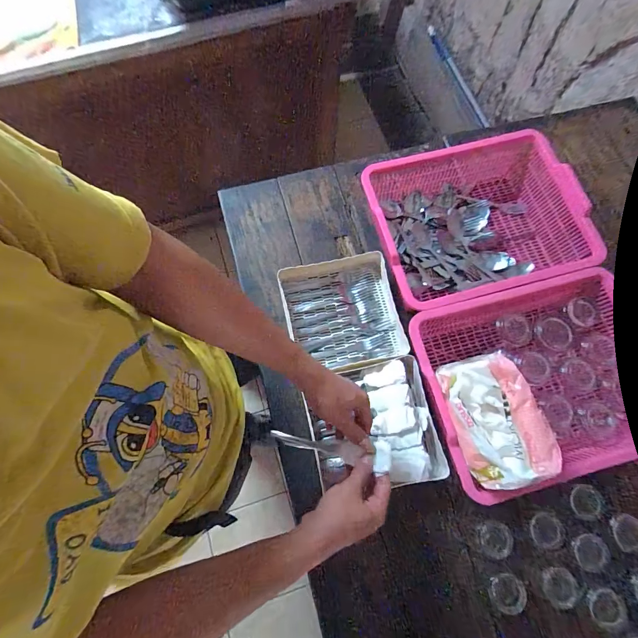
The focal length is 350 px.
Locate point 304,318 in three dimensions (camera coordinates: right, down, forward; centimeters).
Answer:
(-2.9, -0.2, 69.5)

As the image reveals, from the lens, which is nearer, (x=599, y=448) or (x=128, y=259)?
(x=128, y=259)

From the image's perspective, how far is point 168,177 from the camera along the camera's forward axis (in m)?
1.075

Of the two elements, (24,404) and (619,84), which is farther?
(619,84)

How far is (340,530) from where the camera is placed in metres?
0.429

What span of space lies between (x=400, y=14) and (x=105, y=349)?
2.423m

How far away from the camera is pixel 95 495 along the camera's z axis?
22.4 centimetres

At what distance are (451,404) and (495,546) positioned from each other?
0.232 metres

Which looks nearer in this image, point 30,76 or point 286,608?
point 30,76

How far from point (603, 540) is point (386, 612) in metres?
0.348

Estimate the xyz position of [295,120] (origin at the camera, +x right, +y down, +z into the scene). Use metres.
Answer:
(-0.074, -0.637, 1.111)

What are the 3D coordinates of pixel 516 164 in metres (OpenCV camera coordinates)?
(0.417, -0.327, 0.733)

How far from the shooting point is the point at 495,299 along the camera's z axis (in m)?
0.613

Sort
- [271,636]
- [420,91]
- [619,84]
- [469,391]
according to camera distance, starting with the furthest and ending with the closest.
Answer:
[420,91] → [271,636] → [619,84] → [469,391]

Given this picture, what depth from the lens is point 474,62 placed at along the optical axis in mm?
1478

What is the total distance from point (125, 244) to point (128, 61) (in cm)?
82.2

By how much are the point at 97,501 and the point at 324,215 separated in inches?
26.33

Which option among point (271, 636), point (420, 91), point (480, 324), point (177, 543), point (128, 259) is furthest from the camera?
point (420, 91)

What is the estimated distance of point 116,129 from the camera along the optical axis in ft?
3.143

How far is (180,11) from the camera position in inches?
31.85

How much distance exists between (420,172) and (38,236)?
0.703 metres

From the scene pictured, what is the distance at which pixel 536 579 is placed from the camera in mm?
498

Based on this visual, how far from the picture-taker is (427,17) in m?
1.657
